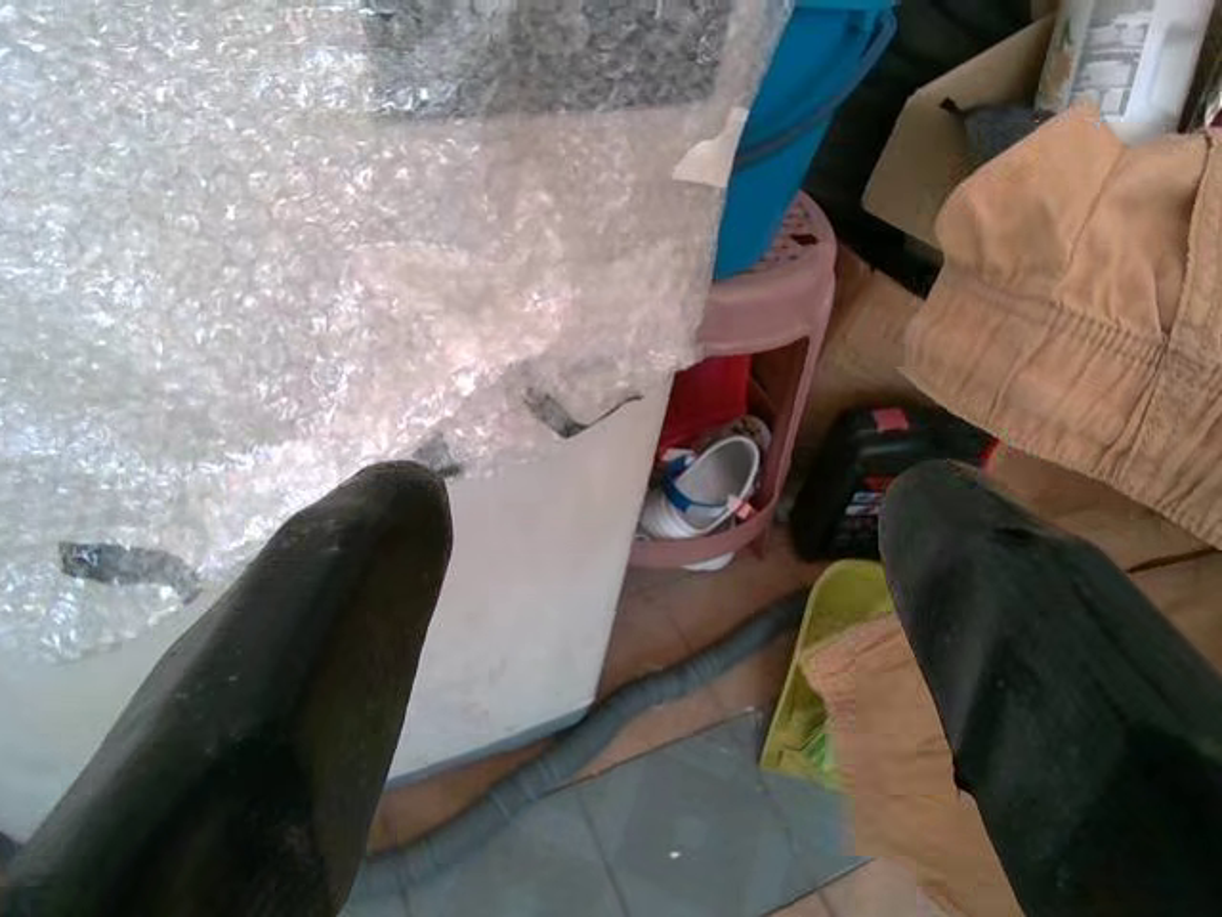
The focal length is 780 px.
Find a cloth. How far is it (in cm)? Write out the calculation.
Location: (1066, 329)
Edges: (1063, 115), (1063, 465)
Size in pixels = 465 - 115 = 350 px
True size ≈ 9.7 cm
Depth = focal length * true size / size in pixels = 780 * 9.7 / 350 = 21.6 cm
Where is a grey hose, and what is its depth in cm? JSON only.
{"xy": [434, 851], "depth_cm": 80.5}
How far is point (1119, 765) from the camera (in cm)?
5.9
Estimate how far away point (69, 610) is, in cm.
35.5
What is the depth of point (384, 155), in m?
0.29
